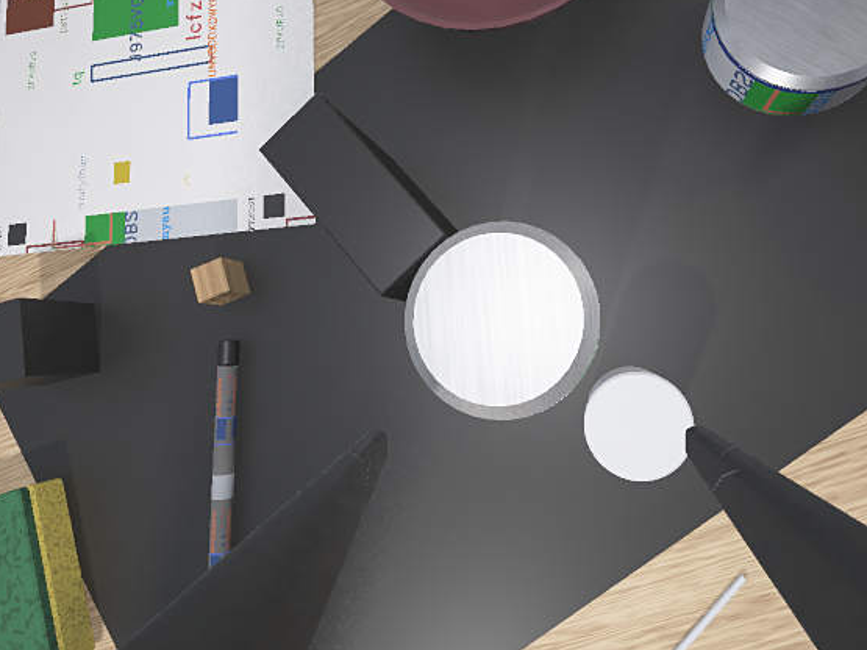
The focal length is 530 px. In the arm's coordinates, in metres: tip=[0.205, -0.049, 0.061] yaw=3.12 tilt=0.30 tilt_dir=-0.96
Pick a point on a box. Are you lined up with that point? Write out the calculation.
Box: at (358, 196)
Spot straight below the gripper: (561, 403)
Gap right in the image ≈ -0.072 m
Gap up in the image ≈ 0.088 m
Image right, in the arm's axes = (cos(yaw), sin(yaw)) = (cos(3.12), sin(3.12)) = (-1.000, 0.022)
Image up, in the arm's axes = (-sin(yaw), cos(yaw)) = (-0.022, -1.000)
Move = gap right · image right + gap up · image up = -0.072 · (-1.000, 0.022) + 0.088 · (-0.022, -1.000) = (0.070, -0.090) m
Goal = tip + move = (0.205, -0.049) + (0.070, -0.090) = (0.275, -0.139) m
Distance to move = √(0.070² + (-0.090)²) = 0.114 m
Lined up (within 0.02 m)? 0.114 ≥ 0.02, so no
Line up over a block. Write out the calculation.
Block: at (219, 282)
Spot straight below the gripper: (561, 403)
Gap right in the image ≈ -0.179 m
Gap up in the image ≈ 0.064 m
Image right, in the arm's axes = (cos(yaw), sin(yaw)) = (cos(3.12), sin(3.12)) = (-1.000, 0.022)
Image up, in the arm's axes = (-sin(yaw), cos(yaw)) = (-0.022, -1.000)
Move = gap right · image right + gap up · image up = -0.179 · (-1.000, 0.022) + 0.064 · (-0.022, -1.000) = (0.178, -0.068) m
Goal = tip + move = (0.205, -0.049) + (0.178, -0.068) = (0.383, -0.117) m
Distance to move = √(0.178² + (-0.068)²) = 0.191 m
Lined up before the move (within 0.02 m)? 0.191 ≥ 0.02, so no
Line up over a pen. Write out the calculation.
Pen: at (224, 450)
Spot straight below the gripper: (561, 403)
Gap right in the image ≈ -0.180 m
Gap up in the image ≈ -0.025 m
Image right, in the arm's axes = (cos(yaw), sin(yaw)) = (cos(3.12), sin(3.12)) = (-1.000, 0.022)
Image up, in the arm's axes = (-sin(yaw), cos(yaw)) = (-0.022, -1.000)
Move = gap right · image right + gap up · image up = -0.180 · (-1.000, 0.022) + (-0.025) · (-0.022, -1.000) = (0.181, 0.021) m
Goal = tip + move = (0.205, -0.049) + (0.181, 0.021) = (0.386, -0.028) m
Distance to move = √(0.181² + 0.021²) = 0.182 m
Lined up before the move (within 0.02 m)? 0.182 ≥ 0.02, so no
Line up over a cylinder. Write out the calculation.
Cylinder: at (636, 424)
Spot straight below the gripper: (561, 403)
Gap right in the image ≈ 0.033 m
Gap up in the image ≈ -0.001 m
Image right, in the arm's axes = (cos(yaw), sin(yaw)) = (cos(3.12), sin(3.12)) = (-1.000, 0.022)
Image up, in the arm's axes = (-sin(yaw), cos(yaw)) = (-0.022, -1.000)
Move = gap right · image right + gap up · image up = 0.033 · (-1.000, 0.022) + (-0.001) · (-0.022, -1.000) = (-0.033, 0.002) m
Goal = tip + move = (0.205, -0.049) + (-0.033, 0.002) = (0.172, -0.047) m
Distance to move = √((-0.033)² + 0.002²) = 0.033 m
Lined up before the move (within 0.02 m)? 0.033 ≥ 0.02, so no
